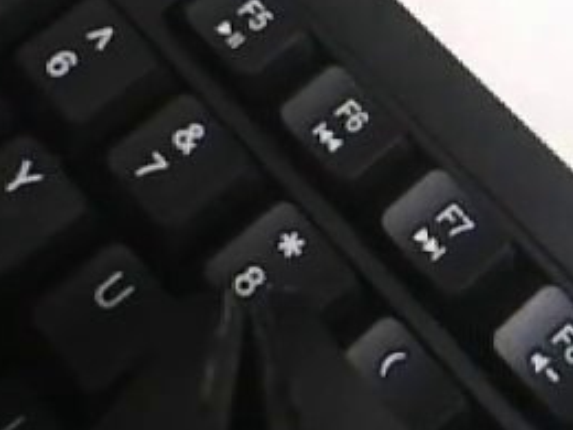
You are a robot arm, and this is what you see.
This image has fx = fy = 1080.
Operator: For the spot at pixel (569, 122) and the spot at pixel (73, 234), which is farther from the camera?
Robot: the spot at pixel (569, 122)
Operator: Along the viewing direction, how far away is the spot at pixel (89, 287) (centimetres)?
Robot: 12.9 cm
Operator: The spot at pixel (430, 369) — depth (centimetres)?
Robot: 12.8 cm
